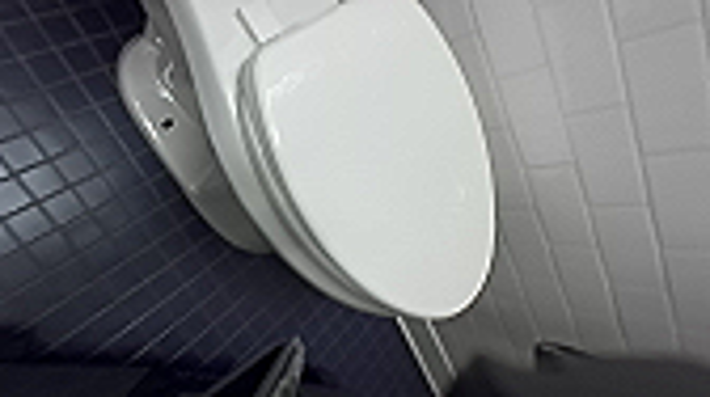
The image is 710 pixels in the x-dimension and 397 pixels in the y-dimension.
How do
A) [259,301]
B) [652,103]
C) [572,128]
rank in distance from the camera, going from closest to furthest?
[652,103], [572,128], [259,301]

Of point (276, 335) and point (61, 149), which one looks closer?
point (61, 149)

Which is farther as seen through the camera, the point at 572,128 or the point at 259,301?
the point at 259,301

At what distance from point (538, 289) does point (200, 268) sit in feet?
2.055

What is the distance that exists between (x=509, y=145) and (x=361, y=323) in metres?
0.664

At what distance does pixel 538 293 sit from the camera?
0.640m

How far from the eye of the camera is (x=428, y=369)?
116.5 cm

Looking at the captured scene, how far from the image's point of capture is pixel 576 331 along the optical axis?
63.0 cm

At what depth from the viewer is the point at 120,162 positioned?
0.674m

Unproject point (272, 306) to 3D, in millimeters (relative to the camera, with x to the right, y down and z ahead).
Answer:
(-174, 219, 852)

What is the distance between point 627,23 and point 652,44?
32 millimetres

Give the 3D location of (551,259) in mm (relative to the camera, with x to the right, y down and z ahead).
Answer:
(312, 79, 584)

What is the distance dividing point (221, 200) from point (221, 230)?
0.083 metres

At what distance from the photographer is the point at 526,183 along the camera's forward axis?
1.779ft

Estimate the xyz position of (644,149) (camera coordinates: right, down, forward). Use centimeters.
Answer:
(32.9, -6.6, 42.1)

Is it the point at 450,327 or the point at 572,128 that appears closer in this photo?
the point at 572,128

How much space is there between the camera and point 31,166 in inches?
23.65

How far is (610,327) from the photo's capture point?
0.581 metres

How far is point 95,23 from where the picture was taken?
2.169 feet

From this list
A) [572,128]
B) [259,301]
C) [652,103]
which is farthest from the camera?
[259,301]

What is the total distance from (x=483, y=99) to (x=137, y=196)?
60.8cm

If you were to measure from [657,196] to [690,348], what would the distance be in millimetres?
247

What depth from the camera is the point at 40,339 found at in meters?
0.584
